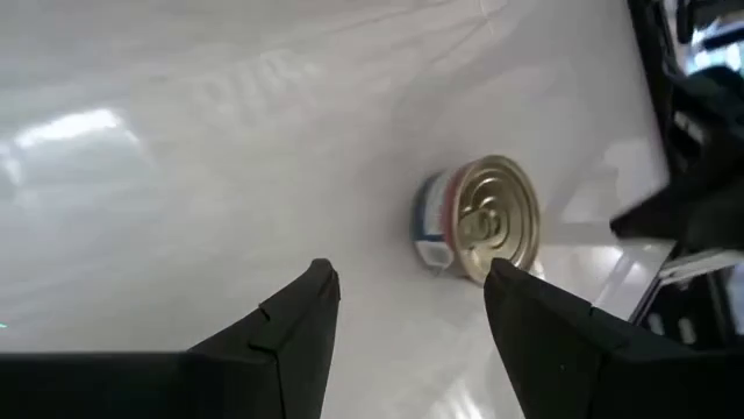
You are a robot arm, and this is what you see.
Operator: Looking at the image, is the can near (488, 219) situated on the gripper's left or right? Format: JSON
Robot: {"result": "right"}
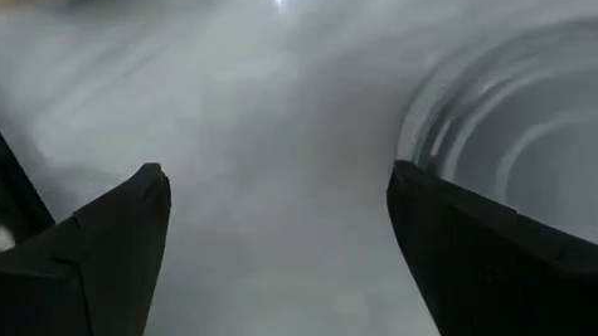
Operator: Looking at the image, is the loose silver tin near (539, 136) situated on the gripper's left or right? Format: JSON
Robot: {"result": "right"}
